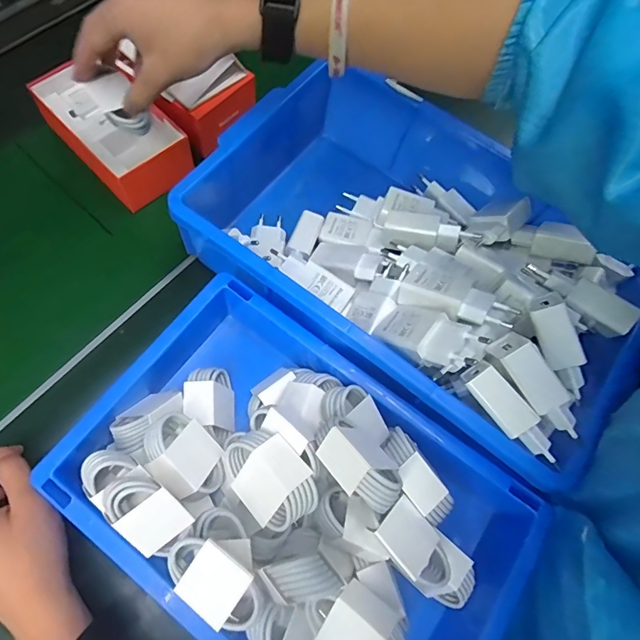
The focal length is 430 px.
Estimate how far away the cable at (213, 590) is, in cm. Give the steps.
Edges: (247, 539), (197, 614)
Real size ≈ 5.7 cm
Size in pixels = sqrt((247 - 197)^2 + (614 - 539)^2) = 90 px
Distance = focal length * real size / size in pixels = 430 * 5.7 / 90 = 27.2 cm
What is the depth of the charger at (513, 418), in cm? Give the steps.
Edges: (470, 367), (555, 461)
Real size ≈ 8.6 cm
Size in pixels = sqrt((555 - 470)^2 + (461 - 367)^2) = 127 px
Distance = focal length * real size / size in pixels = 430 * 8.6 / 127 = 29.1 cm
